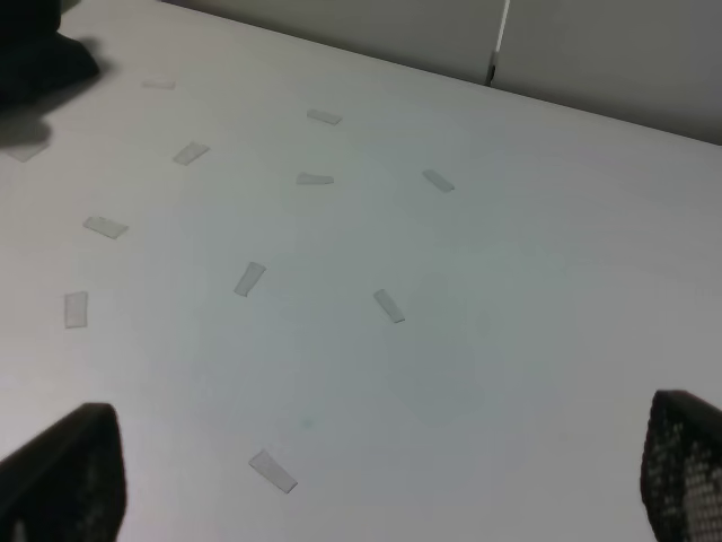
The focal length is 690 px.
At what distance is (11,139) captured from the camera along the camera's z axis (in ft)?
1.930

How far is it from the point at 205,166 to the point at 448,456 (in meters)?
0.318

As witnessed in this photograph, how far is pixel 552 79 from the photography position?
67.5cm

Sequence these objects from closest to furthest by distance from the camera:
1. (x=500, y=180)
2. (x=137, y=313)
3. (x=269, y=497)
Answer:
(x=269, y=497), (x=137, y=313), (x=500, y=180)

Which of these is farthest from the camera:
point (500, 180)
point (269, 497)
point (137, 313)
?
point (500, 180)

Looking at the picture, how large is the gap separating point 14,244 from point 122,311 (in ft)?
0.353

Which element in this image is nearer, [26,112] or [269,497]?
[269,497]

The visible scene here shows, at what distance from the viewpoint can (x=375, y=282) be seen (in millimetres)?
506

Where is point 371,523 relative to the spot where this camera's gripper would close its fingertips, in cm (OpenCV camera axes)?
(0.2, 11.0, 26.4)

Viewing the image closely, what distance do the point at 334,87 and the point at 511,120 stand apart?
0.175 metres

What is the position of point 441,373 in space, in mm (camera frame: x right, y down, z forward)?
(52, 67, 456)

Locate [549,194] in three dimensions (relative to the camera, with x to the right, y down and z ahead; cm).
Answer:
(15.9, -6.6, 58.7)

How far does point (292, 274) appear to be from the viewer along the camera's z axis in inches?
19.87

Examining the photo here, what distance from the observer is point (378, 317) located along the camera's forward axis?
48.4 centimetres

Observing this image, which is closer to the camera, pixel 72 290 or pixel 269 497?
pixel 269 497

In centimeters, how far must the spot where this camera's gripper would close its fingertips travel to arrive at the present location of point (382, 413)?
31.7

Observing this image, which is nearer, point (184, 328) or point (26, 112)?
point (184, 328)

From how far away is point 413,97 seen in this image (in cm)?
67.4

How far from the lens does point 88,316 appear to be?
1.531ft

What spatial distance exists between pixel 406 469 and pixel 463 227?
21.7cm

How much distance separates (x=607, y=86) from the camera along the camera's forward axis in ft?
2.171

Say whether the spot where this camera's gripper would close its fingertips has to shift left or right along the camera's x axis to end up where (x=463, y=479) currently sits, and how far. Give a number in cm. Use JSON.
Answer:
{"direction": "right", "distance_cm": 5.6}

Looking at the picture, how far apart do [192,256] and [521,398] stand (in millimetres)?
255

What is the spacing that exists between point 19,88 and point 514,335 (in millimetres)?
471

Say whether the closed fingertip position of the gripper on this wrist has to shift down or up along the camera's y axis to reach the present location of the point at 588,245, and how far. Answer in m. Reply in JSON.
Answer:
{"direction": "up", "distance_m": 0.051}

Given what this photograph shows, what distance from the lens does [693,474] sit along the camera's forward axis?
11.1 cm

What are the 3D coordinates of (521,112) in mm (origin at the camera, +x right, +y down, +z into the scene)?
(153, -154, 667)
